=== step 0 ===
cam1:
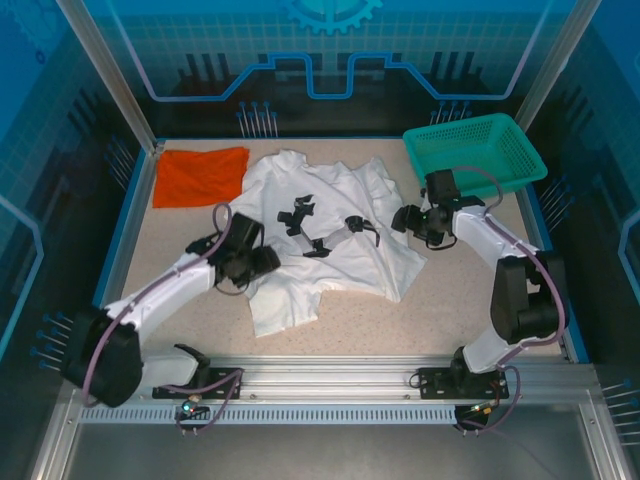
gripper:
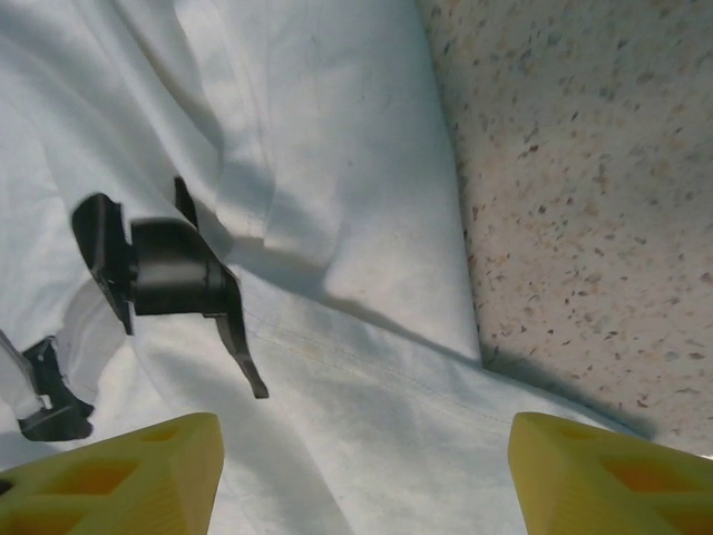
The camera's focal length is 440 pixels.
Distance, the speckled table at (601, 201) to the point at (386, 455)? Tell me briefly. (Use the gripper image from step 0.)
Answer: Around 4.9 in.
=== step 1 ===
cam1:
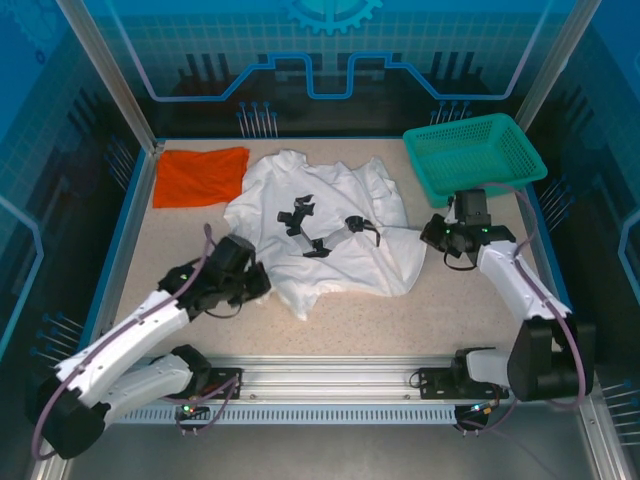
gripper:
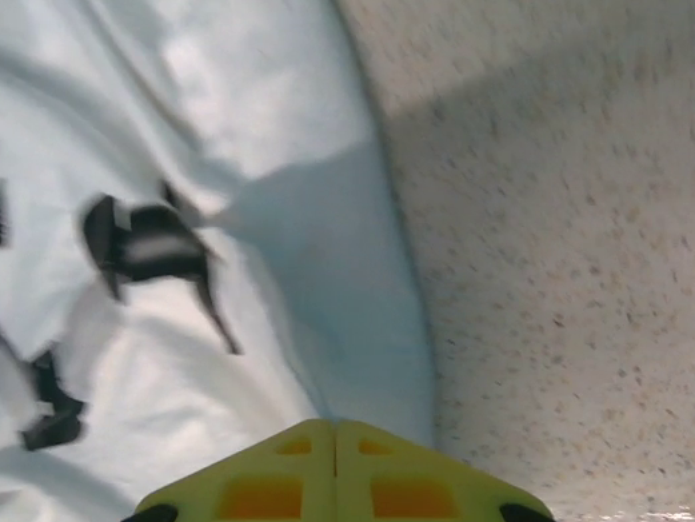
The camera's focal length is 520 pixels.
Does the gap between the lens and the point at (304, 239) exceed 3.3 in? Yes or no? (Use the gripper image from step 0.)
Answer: yes
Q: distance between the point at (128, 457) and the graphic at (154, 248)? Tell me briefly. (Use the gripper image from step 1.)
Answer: Roughly 4.8 in.
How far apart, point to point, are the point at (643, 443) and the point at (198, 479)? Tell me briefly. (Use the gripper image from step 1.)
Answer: Around 6.5 in.
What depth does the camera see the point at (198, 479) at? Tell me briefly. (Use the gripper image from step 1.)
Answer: Close to 2.7 in.
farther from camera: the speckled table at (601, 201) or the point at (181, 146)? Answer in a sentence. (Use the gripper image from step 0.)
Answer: The point at (181, 146) is farther.
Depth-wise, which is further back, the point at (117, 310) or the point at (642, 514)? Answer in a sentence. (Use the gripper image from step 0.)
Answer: That would be the point at (117, 310).
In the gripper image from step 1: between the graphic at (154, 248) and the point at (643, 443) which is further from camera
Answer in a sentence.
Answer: The graphic at (154, 248) is the more distant one.
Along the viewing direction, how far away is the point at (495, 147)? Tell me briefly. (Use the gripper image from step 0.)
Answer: Estimated at 5.8 in.
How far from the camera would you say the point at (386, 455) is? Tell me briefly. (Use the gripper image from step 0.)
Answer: Roughly 7.0 in from the viewpoint.
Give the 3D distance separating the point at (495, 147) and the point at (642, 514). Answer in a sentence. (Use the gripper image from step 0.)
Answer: It comes to 4.7 in.
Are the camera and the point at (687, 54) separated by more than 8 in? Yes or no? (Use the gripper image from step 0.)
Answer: no
